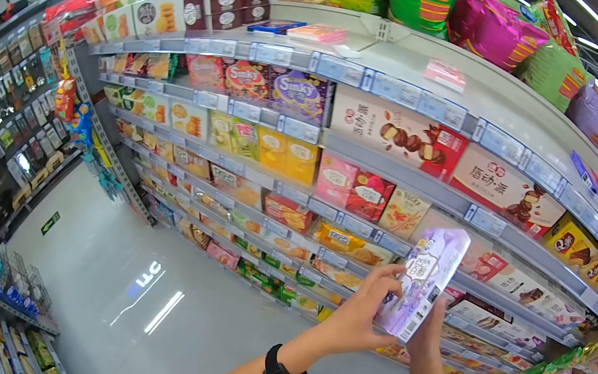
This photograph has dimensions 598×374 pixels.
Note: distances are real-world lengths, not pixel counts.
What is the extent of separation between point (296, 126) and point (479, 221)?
421 millimetres

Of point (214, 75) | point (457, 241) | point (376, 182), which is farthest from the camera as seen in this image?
point (214, 75)

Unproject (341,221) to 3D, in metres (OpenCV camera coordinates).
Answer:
(0.107, 0.088, 0.636)

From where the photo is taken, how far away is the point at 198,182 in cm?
97.6

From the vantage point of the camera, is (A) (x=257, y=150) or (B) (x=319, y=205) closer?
(B) (x=319, y=205)

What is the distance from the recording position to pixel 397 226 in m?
0.567

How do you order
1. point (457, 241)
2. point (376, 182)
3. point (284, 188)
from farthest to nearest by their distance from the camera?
point (284, 188) → point (376, 182) → point (457, 241)

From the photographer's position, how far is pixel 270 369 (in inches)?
11.18

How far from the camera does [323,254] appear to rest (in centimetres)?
79.6

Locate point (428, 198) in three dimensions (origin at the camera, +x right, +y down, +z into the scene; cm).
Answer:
(26.3, 1.8, 46.9)

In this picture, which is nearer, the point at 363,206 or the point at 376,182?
the point at 376,182

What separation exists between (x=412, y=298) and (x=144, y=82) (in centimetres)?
96.4

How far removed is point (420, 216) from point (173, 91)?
29.71 inches

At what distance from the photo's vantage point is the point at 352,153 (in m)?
0.512

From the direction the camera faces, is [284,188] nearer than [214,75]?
No

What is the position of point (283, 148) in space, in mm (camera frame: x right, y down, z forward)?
(-41, -99, 657)

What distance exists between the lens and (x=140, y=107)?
91.7 cm

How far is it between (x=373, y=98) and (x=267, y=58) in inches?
8.22

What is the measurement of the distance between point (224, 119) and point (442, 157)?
56.7 centimetres

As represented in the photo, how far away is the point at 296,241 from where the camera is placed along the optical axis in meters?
0.826

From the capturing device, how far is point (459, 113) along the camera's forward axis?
1.042 ft

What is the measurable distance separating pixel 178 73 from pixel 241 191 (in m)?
0.484

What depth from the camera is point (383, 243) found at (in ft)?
1.967
